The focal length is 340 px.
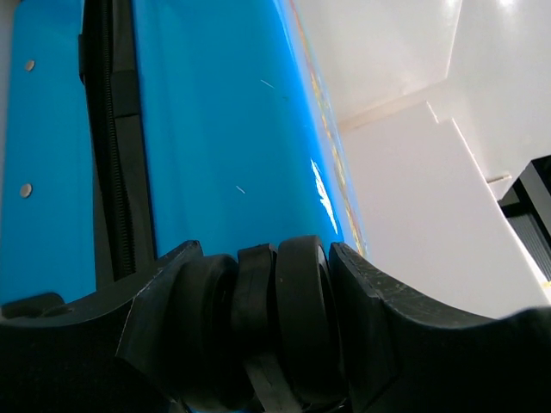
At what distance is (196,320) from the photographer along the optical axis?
0.092 meters

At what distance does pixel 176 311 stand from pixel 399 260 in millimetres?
747

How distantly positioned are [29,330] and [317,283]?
70 mm

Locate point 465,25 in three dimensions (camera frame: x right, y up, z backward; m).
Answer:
(0.387, 0.384, -0.687)

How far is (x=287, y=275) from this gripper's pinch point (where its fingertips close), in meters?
0.049

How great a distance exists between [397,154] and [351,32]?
32.7cm

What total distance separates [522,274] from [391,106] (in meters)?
0.509

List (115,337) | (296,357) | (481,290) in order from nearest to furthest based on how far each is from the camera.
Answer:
(115,337), (296,357), (481,290)

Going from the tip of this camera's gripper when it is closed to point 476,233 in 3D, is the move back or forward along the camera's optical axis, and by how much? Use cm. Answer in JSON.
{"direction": "forward", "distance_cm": 58.1}

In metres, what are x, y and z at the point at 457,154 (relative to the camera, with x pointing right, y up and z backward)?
(0.434, 0.138, -0.807)

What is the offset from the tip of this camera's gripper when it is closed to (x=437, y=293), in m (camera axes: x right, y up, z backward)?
(0.349, -0.161, -0.568)

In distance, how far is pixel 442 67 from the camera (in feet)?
2.650

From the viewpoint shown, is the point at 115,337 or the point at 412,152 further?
the point at 412,152

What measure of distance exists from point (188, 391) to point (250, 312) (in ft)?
0.087

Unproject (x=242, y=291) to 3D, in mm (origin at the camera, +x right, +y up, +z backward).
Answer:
(-11, -25, -103)

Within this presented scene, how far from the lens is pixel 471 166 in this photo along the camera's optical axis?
785 millimetres

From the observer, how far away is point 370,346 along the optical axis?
78 millimetres

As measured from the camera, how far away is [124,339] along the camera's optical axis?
0.070 m

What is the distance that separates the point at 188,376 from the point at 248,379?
0.020m

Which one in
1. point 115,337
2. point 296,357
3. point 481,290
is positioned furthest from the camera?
point 481,290

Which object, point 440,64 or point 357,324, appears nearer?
point 357,324

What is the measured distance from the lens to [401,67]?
0.791 meters

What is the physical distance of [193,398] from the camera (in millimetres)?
92

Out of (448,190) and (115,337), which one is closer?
(115,337)

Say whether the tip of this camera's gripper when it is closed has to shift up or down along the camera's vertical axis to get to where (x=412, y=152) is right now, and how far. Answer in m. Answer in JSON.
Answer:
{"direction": "up", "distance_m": 0.165}

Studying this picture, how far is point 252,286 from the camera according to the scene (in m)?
0.104

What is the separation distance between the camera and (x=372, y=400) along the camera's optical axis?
0.081m
